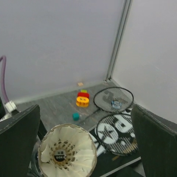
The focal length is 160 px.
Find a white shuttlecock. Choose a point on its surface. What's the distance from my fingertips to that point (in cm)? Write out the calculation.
Where the fingertips would meet: pixel (85, 106), depth ≈ 15.0 cm
White shuttlecock: pixel (67, 155), depth ≈ 20.9 cm
Forward = object depth - fingertip depth = 20.9 - 15.0 = 5.9 cm
Right of the fingertips ≈ -2.4 cm
Down from the fingertips ≈ 7.0 cm
Straight-line distance = √(forward² + right² + down²) = √(5.9² + (-2.4)² + 7.0²) = 9.5 cm
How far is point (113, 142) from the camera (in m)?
0.660
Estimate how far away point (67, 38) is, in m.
0.777
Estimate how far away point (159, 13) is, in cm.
67.8
